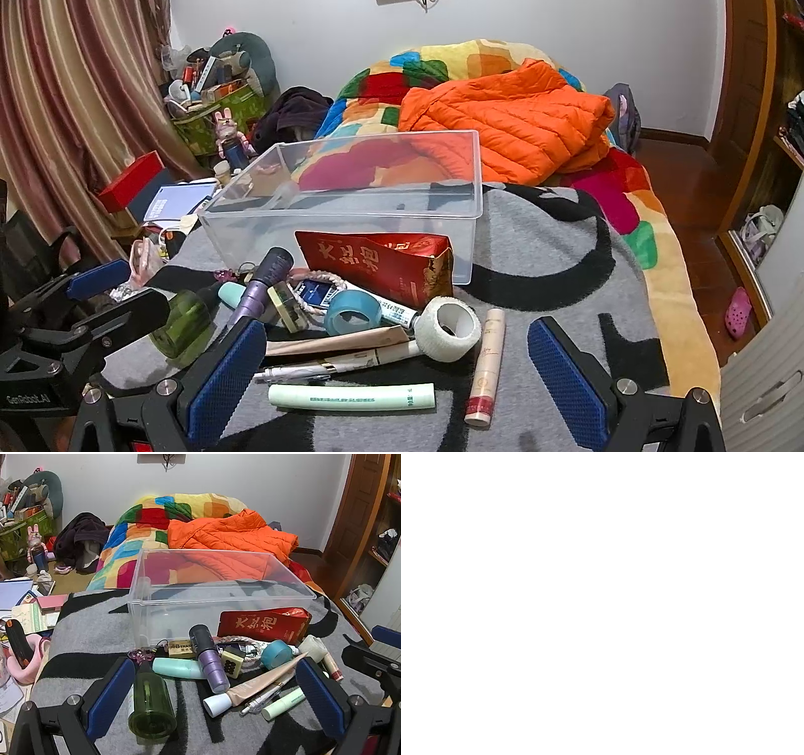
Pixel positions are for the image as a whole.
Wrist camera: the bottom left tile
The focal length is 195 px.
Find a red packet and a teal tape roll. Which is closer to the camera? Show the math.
Red packet: at (263, 624), depth ≈ 26.0 cm
Teal tape roll: at (276, 654), depth ≈ 21.6 cm
Compare the depths: 21.6 < 26.0
Closer to the camera: teal tape roll
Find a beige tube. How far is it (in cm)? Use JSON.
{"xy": [260, 684], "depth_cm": 19.2}
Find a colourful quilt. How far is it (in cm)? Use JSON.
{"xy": [152, 515], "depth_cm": 79.5}
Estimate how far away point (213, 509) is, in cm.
91.3
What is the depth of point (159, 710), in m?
0.13
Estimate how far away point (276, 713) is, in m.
0.17
